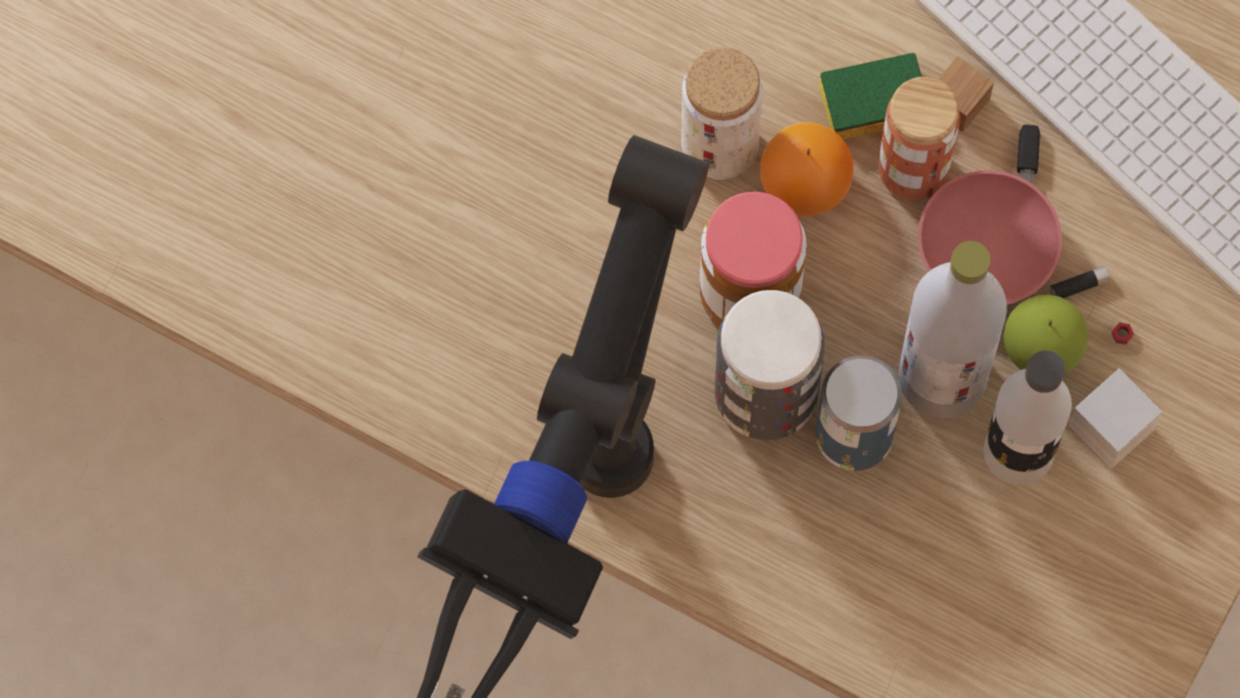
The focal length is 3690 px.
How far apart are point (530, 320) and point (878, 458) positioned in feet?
1.061

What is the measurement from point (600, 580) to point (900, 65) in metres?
0.766

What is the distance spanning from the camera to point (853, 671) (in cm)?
307.3

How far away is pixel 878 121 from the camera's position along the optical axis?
3.195 metres

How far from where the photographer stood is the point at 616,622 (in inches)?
146.90

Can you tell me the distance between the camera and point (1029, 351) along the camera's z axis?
3.099 metres

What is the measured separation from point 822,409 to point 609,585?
0.755 m

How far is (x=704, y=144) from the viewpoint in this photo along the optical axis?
3.132m

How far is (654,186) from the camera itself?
2.765 m

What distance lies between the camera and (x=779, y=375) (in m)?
2.995

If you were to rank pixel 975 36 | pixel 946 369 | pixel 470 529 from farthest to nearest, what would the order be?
1. pixel 975 36
2. pixel 946 369
3. pixel 470 529

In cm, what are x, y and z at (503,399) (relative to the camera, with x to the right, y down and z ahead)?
(-9.9, 4.3, 314.9)

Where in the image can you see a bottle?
[952, 334]

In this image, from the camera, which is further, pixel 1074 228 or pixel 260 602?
pixel 260 602

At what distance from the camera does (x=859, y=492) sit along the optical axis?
312.1 centimetres

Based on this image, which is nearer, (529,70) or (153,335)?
(529,70)

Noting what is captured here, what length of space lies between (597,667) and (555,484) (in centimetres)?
99.3

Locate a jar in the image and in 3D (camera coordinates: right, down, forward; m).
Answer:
[769, 365], at (0.121, 0.013, 2.997)

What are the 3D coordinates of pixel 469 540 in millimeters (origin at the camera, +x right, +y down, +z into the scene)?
(-111, 142, 2730)
